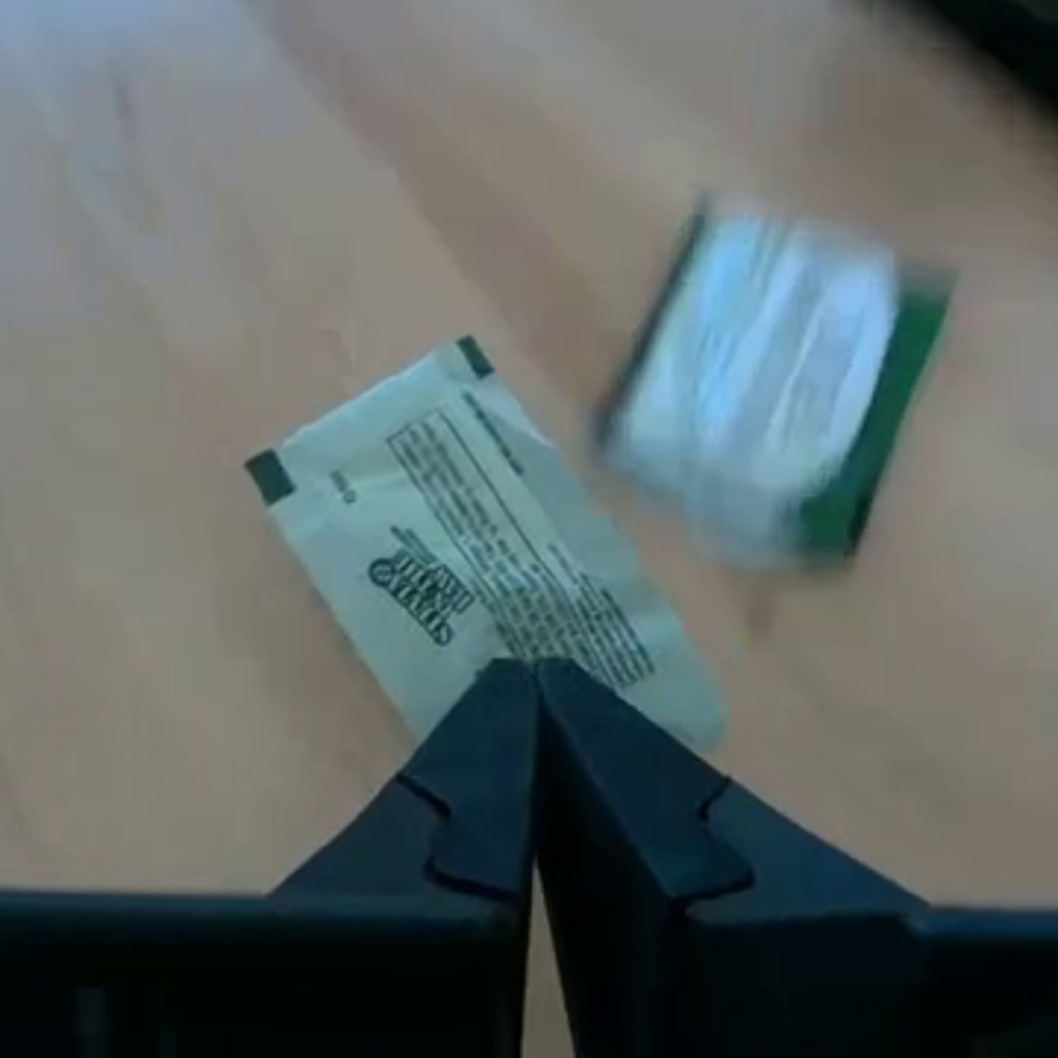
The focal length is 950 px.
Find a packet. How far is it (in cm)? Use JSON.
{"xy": [471, 562], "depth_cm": 13.4}
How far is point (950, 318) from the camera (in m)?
0.145
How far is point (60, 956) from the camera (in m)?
0.035
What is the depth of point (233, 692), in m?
0.130
